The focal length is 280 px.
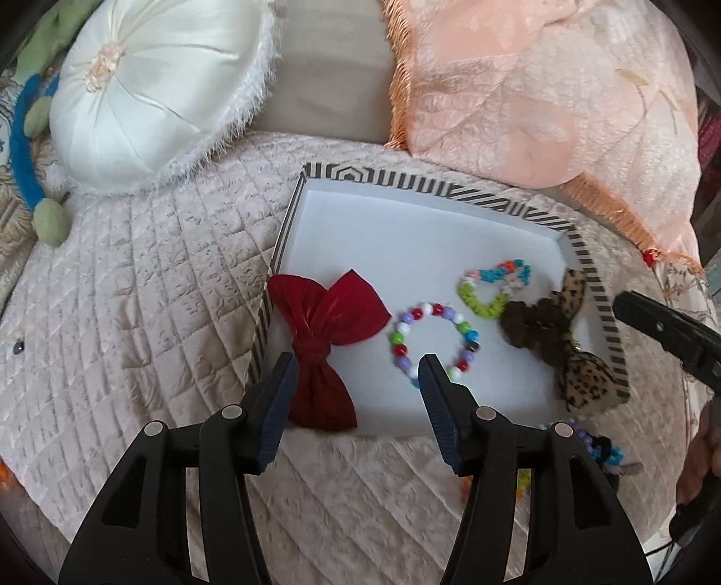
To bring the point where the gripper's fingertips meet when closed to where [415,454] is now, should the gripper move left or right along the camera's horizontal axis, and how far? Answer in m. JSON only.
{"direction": "right", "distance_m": 0.039}

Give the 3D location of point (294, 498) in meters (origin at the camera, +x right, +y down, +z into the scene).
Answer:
(-0.039, 0.127, 0.136)

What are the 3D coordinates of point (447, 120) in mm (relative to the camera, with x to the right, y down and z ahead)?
(117, -226, 296)

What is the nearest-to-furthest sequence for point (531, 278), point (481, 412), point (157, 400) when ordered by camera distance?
point (481, 412) < point (157, 400) < point (531, 278)

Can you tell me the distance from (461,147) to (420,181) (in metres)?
0.144

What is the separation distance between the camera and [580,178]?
0.298 meters

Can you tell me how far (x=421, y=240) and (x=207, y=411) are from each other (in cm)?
22.9

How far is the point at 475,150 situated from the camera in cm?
32.4

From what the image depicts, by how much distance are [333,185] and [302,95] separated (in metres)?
0.202

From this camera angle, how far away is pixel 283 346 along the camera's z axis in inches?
7.03

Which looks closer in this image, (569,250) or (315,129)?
(569,250)

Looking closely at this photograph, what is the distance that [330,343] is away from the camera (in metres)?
0.178

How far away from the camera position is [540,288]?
246 mm

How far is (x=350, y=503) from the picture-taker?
0.454ft

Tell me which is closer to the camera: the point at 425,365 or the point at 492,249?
the point at 425,365

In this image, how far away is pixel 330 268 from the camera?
0.735 ft

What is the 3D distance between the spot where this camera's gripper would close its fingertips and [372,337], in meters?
0.068

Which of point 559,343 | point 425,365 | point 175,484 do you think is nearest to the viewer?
point 175,484

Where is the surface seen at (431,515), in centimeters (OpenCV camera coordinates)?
(5.0, 14.7, 13.6)

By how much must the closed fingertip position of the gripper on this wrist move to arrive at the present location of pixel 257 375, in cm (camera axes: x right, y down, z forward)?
(-5.8, 1.3, 2.2)

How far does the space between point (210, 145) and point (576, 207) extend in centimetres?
55.3

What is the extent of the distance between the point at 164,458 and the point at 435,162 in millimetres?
404

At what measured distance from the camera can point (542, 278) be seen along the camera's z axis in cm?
25.4

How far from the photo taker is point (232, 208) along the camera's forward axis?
253 mm

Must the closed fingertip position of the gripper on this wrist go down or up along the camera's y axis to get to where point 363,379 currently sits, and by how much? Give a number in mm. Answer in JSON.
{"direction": "down", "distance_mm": 22}

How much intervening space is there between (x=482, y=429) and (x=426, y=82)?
349 mm

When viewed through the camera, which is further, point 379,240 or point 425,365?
point 379,240
